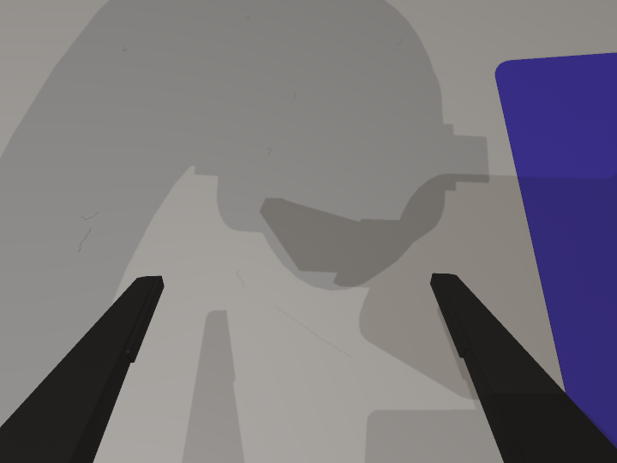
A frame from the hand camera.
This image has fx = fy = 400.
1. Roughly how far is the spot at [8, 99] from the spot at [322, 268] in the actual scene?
7.2 in
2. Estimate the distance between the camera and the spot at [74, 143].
7.7 in
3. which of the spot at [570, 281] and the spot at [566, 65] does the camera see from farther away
The spot at [566, 65]
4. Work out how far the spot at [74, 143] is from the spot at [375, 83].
5.9 in
